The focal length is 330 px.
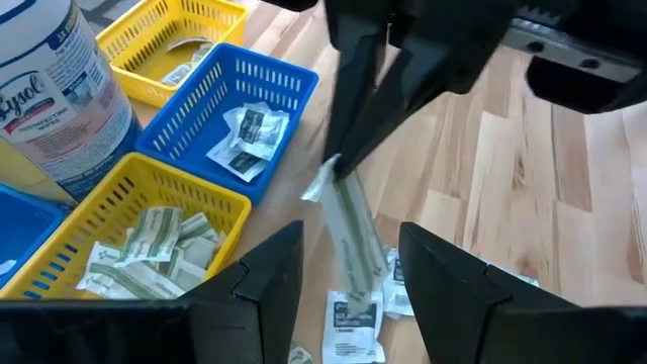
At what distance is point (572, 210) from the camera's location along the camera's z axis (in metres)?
0.35

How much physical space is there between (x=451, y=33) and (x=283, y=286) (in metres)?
0.10

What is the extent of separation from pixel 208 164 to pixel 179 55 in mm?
171

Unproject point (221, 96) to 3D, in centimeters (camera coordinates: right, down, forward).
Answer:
(-11.5, -9.7, 36.1)

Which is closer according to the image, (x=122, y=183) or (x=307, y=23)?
(x=122, y=183)

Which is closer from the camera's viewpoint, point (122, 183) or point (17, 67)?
point (17, 67)

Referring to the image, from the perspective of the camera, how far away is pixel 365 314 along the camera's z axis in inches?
10.54

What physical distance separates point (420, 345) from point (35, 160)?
1.003 ft

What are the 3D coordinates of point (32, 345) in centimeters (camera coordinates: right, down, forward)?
(-3.2, 1.7, 3.5)

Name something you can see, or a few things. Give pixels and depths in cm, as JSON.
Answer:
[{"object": "green-and-white strip packet", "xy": [354, 238], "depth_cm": 13.1}]

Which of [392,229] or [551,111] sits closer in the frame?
[392,229]

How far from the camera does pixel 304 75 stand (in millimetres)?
337

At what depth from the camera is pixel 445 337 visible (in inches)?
2.99

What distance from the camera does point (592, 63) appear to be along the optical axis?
12.4 centimetres

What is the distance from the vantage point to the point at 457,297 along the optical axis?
70 millimetres

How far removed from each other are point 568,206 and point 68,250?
18.20 inches

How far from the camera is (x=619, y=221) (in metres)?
0.34

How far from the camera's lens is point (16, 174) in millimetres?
216
